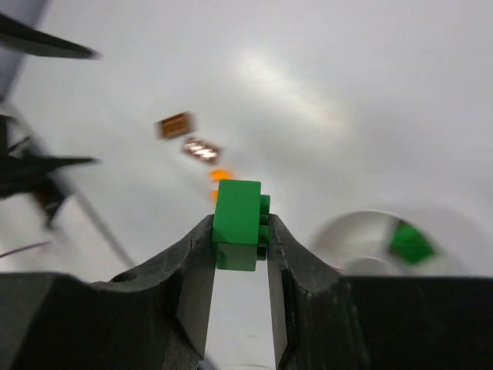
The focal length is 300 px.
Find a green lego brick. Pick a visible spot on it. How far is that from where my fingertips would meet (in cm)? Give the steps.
Where the fingertips would meet: at (241, 221), depth ≈ 14.9 cm
Green lego brick: at (410, 246), depth ≈ 35.3 cm
Forward = object depth − fingertip depth = 35.3 − 14.9 = 20.4 cm
Right of the fingertips ≈ 19.0 cm
Down from the fingertips ≈ 5.5 cm
Total distance = √(forward² + right² + down²) = √(20.4² + 19.0² + 5.5²) = 28.4 cm
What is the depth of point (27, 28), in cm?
21.1
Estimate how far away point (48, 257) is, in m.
0.73
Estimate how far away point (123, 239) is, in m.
0.60
